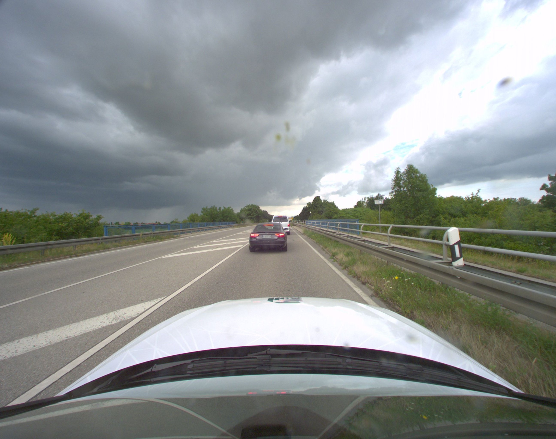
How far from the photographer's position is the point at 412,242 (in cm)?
1138

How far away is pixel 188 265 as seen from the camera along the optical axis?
7132 mm

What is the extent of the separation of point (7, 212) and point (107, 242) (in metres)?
5.11

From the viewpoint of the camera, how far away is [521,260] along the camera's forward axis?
6.56 meters

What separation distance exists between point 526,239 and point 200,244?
14726mm

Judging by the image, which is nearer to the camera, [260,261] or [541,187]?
[260,261]

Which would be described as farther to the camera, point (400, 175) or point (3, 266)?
point (400, 175)

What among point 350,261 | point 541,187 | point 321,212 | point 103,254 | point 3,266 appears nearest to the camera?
point 350,261

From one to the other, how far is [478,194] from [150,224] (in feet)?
79.0

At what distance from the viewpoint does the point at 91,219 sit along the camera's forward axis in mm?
14697

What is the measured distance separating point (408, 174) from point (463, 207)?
332 cm

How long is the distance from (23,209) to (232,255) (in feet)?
40.6

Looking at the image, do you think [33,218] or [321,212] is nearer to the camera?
[33,218]

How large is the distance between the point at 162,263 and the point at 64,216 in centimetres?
1172

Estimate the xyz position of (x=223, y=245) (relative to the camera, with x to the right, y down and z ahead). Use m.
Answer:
(-3.53, 1.63, 12.54)

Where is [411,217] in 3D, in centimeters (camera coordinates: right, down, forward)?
(817, -5, 1314)

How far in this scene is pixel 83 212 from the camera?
14456mm

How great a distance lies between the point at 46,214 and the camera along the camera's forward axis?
13535 millimetres

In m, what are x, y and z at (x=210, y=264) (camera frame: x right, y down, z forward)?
(-2.45, 1.58, 7.16)

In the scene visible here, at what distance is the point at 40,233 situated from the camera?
11061 millimetres

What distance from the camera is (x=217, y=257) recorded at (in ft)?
28.0

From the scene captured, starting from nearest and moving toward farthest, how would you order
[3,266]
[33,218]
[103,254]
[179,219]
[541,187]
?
1. [3,266]
2. [103,254]
3. [33,218]
4. [541,187]
5. [179,219]

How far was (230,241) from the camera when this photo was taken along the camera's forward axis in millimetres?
15129
